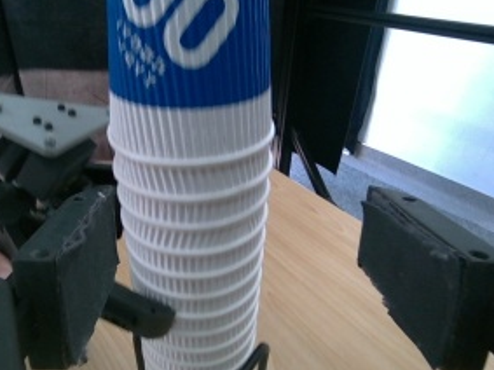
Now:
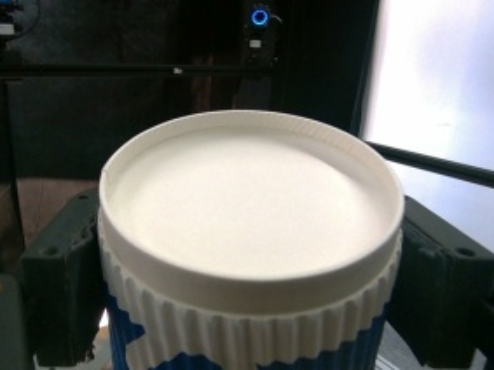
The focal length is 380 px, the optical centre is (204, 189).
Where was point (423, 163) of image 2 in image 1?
[457, 31]
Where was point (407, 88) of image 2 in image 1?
out of view
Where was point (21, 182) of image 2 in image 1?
[24, 73]
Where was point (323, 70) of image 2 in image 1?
out of view
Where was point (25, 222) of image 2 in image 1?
hidden
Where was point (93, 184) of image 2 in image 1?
[99, 74]
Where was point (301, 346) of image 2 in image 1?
moved
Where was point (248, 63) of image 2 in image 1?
out of view
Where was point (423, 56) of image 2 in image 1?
out of view
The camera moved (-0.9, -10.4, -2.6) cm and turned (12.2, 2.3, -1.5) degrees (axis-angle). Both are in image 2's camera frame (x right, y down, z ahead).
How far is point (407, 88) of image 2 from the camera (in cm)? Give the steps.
Match in image 1: out of view, so can't triangulate
Depth ≈ 153.2 cm
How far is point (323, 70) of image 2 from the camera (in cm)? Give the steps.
Match in image 1: out of view, so can't triangulate
Depth ≈ 145.9 cm
